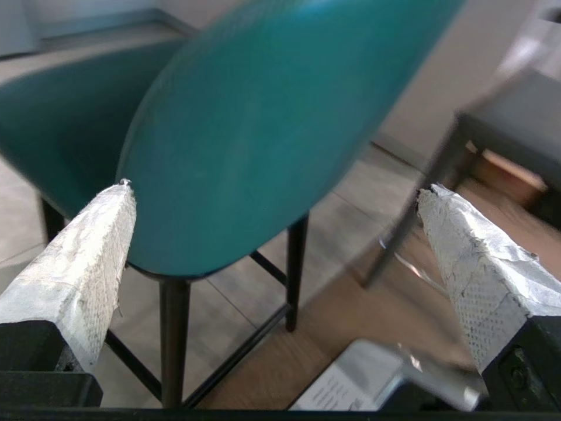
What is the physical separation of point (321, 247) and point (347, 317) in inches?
10.22

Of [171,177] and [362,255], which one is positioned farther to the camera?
[362,255]

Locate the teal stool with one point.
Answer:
(250, 134)

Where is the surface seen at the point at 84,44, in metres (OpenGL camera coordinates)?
(-1.021, 0.868, -1.886)

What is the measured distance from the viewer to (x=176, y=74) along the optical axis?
8.63 inches

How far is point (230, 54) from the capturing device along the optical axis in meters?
0.217

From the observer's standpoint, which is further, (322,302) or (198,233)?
(322,302)

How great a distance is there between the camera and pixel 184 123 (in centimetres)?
24.1

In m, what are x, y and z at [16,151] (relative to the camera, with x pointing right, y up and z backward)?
(-0.296, 0.066, -0.398)

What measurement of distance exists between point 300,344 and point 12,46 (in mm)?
1738

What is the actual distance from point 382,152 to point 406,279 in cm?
61.3

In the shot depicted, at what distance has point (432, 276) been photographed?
1.253 metres

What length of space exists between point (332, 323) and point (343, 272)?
0.189 m

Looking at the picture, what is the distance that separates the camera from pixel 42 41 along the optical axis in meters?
1.731

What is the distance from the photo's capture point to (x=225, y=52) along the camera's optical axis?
216 millimetres

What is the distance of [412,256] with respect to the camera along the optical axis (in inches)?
51.13

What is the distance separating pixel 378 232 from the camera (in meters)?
1.355

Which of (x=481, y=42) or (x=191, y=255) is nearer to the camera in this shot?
(x=191, y=255)

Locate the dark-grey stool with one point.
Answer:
(531, 126)
